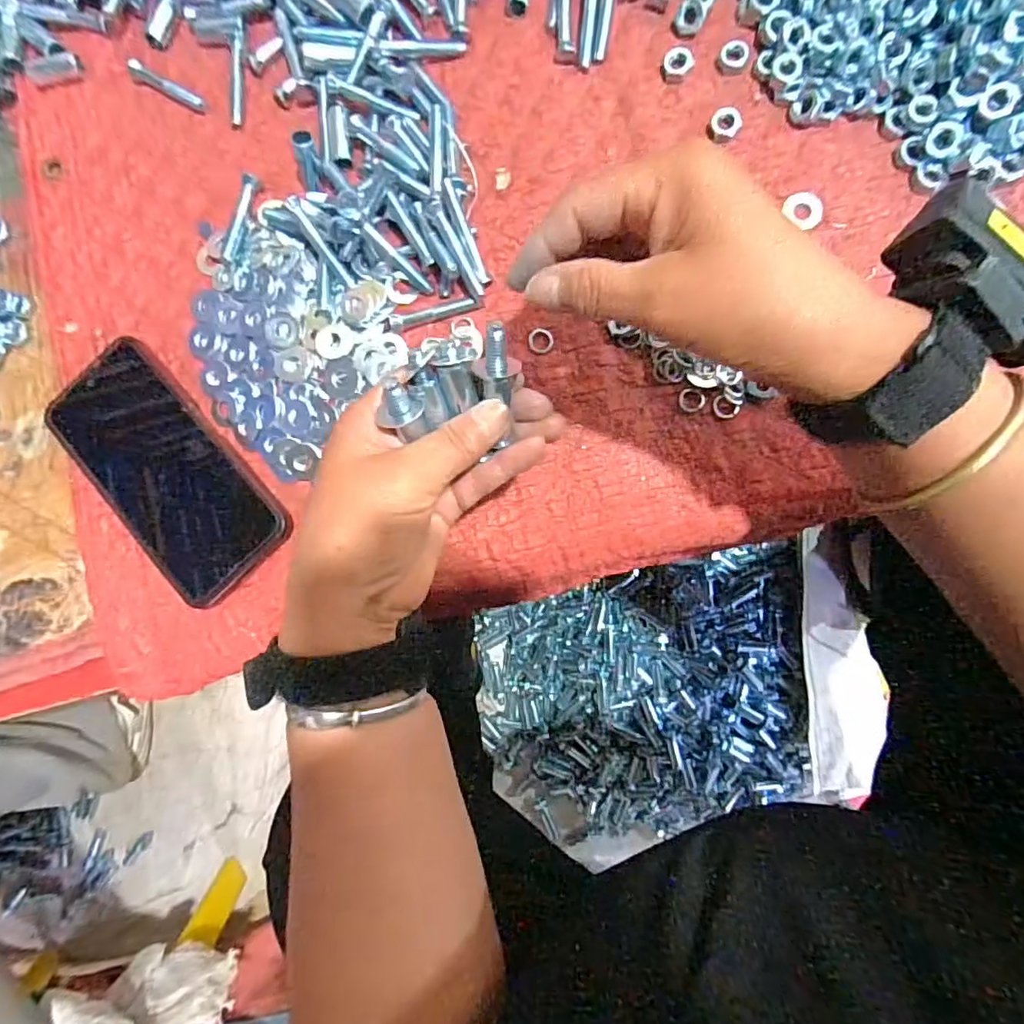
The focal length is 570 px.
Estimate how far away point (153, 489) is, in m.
0.343
